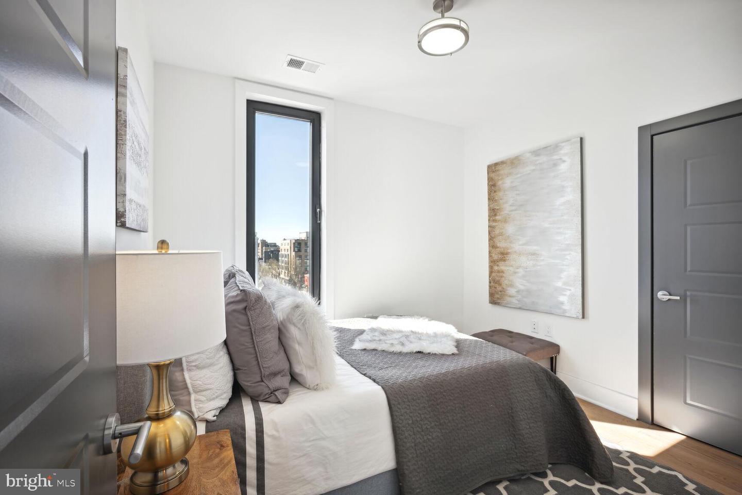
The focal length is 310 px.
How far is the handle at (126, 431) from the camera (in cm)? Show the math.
Edge pixels: (141, 421), (130, 464)
True size ≈ 7.7 cm
Size in pixels = √((141 − 130)² + (464 − 421)²) = 44 px
Distance = focal length × true size ÷ size in pixels = 310 × 7.7 ÷ 44 = 54.2 cm
